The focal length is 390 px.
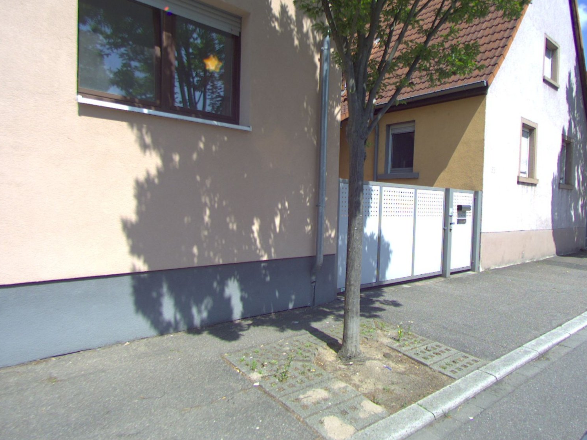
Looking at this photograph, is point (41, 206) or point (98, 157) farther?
point (98, 157)

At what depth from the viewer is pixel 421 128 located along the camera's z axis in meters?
9.79

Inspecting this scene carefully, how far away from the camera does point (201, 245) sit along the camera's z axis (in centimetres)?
429

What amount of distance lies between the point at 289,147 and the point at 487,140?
5.72 metres

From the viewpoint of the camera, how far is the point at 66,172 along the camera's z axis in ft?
11.3

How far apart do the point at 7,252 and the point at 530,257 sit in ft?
37.2

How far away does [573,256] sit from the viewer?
11441 millimetres

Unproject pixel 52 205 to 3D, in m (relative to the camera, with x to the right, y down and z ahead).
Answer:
(-2.06, -0.12, 3.41)

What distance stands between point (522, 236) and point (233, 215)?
8.56 metres

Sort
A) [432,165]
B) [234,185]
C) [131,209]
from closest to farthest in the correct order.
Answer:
[131,209] → [234,185] → [432,165]

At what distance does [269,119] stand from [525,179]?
8.13 m

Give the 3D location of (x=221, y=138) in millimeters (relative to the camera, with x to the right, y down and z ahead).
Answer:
(-796, -865, 4329)

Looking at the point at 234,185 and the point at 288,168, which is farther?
the point at 288,168

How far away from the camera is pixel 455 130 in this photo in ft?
29.7

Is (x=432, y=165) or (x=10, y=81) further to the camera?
(x=432, y=165)

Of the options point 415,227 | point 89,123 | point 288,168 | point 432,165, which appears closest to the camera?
point 89,123

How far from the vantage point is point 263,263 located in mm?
4816

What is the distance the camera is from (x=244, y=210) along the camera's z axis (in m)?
4.60

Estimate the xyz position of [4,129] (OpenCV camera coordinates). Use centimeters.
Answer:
(-230, -69, 318)

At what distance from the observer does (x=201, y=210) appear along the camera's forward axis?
429 centimetres

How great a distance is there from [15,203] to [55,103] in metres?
0.86

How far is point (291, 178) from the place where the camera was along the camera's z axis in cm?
503

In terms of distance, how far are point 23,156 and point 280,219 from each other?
270 centimetres
